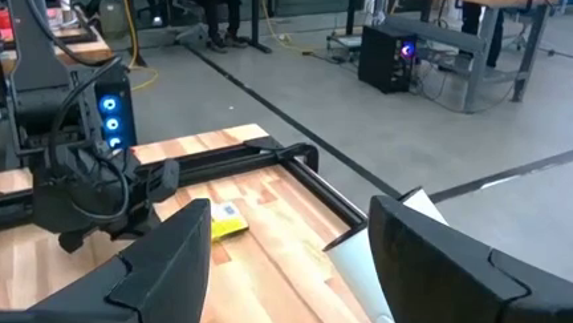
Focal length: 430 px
the surface at column 265, row 193 depth value (m) = 0.72
depth at the surface at column 28, row 61 (m) = 0.44
camera range to the surface at column 23, row 278 (m) = 0.53
the surface at column 55, row 63 depth from viewpoint (m) = 0.45
the surface at column 284, row 138 depth (from camera) (m) = 2.84
the surface at column 552, row 121 depth (m) = 3.20
